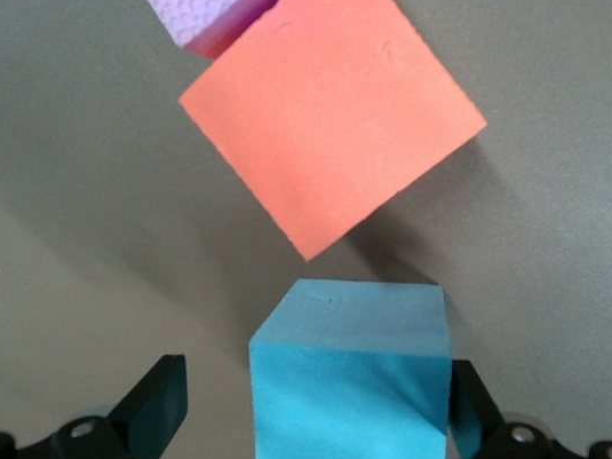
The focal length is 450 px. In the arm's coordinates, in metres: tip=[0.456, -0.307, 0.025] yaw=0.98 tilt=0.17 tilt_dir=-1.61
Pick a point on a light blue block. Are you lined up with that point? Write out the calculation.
Light blue block: at (351, 387)
Going straight down, the gripper lands at: (317, 382)
Offset right in the image ≈ 0.016 m
Offset up in the image ≈ 0.017 m
Image right, in the arm's axes = (cos(yaw), sin(yaw)) = (cos(0.98), sin(0.98)) = (0.557, 0.830)
Image up, in the arm's axes = (-sin(yaw), cos(yaw)) = (-0.830, 0.557)
Move = offset right * image right + offset up * image up = 0.016 * (0.557, 0.830) + 0.017 * (-0.830, 0.557) = (-0.005, 0.023) m
New position = tip + move = (0.456, -0.307) + (-0.005, 0.023) = (0.451, -0.284) m
Distance to move = sqrt((-0.005)^2 + 0.023^2) = 0.024 m
Lined up (within 0.02 m)? 0.024 >= 0.02, so no
